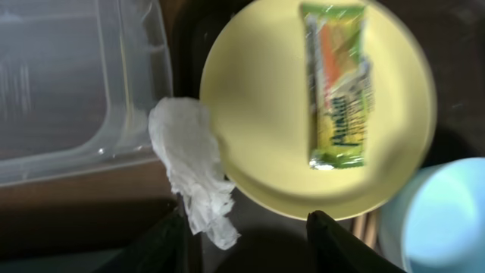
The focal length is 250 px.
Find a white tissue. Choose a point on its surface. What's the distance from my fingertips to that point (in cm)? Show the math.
Where the fingertips would meet: at (241, 224), depth ≈ 9.5 cm
White tissue: at (184, 143), depth ≈ 16.2 cm
Ahead = object depth − fingertip depth = 16.2 − 9.5 = 6.7 cm
Right of the fingertips ≈ -3.8 cm
Down from the fingertips ≈ -2.9 cm
Distance = √(ahead² + right² + down²) = √(6.7² + (-3.8)² + (-2.9)²) = 8.2 cm
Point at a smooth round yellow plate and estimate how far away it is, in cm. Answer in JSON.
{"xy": [253, 86], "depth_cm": 20.6}
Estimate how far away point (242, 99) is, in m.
0.20
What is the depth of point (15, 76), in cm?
19.0
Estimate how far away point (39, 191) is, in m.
0.19
